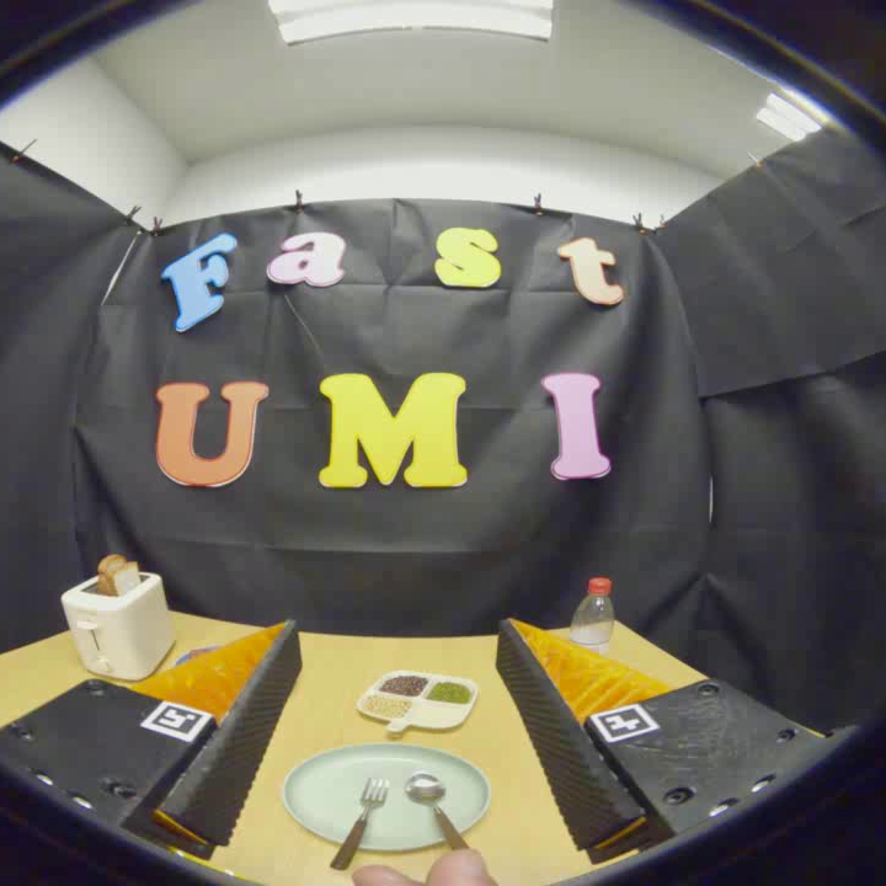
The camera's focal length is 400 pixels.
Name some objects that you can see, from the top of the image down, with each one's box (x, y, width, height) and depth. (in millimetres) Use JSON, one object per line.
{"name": "yellow letter", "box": [436, 228, 65, 60], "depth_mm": 1024}
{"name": "blue letter", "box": [161, 233, 76, 99], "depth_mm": 960}
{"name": "pink letter", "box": [267, 233, 79, 54], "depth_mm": 997}
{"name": "orange letter", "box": [557, 237, 67, 68], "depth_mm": 1028}
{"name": "yellow letter", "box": [319, 373, 149, 116], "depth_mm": 965}
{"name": "pink letter", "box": [541, 373, 69, 108], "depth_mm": 961}
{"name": "orange letter", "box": [156, 381, 112, 106], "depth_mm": 899}
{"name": "clear plastic bottle", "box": [570, 577, 45, 76], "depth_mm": 451}
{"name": "divided food tray", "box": [356, 669, 123, 68], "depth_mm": 471}

